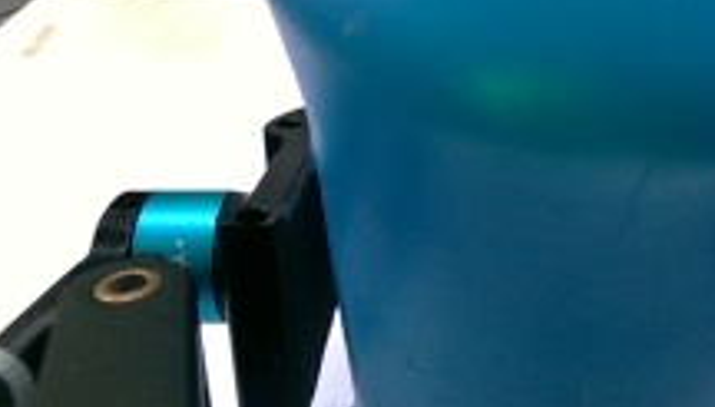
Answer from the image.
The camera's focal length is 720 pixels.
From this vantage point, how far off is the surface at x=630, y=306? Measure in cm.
6.0 cm.
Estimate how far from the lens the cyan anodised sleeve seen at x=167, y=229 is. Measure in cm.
8.7 cm.
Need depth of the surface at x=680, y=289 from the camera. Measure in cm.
5.9 cm.
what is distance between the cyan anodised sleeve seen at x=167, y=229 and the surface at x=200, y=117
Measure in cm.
33.8 cm.
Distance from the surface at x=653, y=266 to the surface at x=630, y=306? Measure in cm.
0.5 cm.
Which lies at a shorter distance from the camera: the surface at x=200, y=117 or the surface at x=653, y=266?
The surface at x=653, y=266.
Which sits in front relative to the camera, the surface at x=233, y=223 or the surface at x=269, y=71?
The surface at x=233, y=223.
